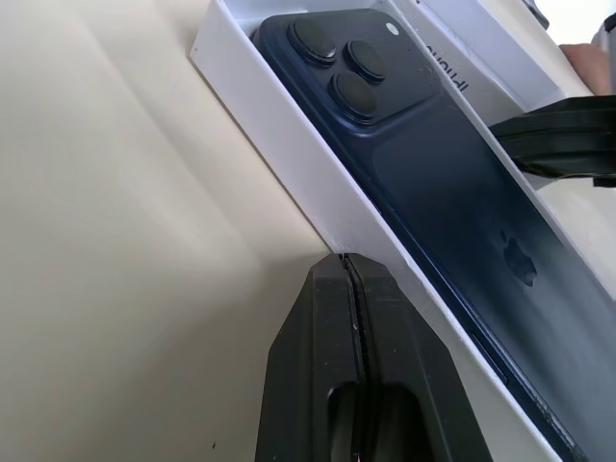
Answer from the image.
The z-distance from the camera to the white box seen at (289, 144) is 101 millimeters.
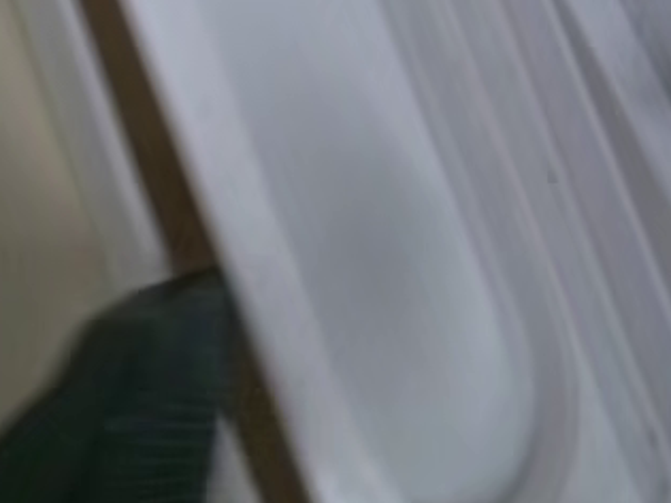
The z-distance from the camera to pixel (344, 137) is 142 millimeters.
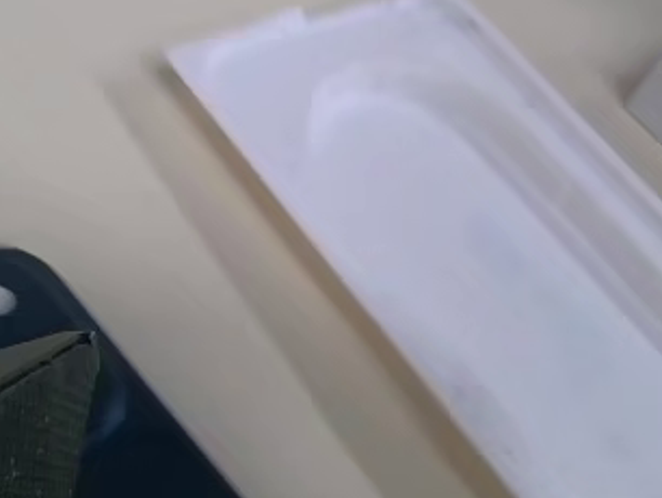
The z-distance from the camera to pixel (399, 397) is 166 millimeters.
